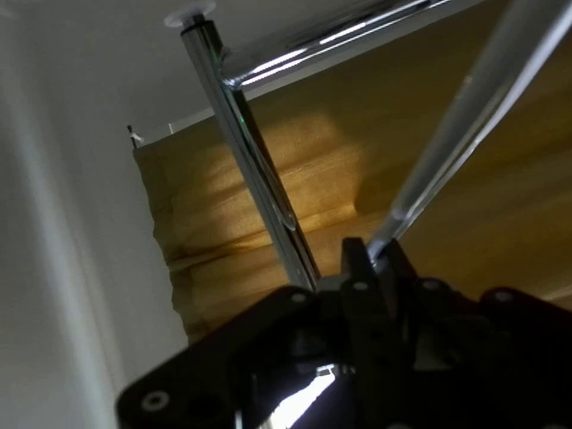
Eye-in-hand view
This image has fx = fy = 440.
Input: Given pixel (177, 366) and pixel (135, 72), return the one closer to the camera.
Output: pixel (177, 366)
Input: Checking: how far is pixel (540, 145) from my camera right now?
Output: 4.3 feet
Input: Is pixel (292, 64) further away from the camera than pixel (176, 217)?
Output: no
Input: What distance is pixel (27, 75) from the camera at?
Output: 5.5 feet
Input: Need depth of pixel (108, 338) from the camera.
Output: 5.3 feet
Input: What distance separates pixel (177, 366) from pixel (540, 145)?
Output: 4.8 feet
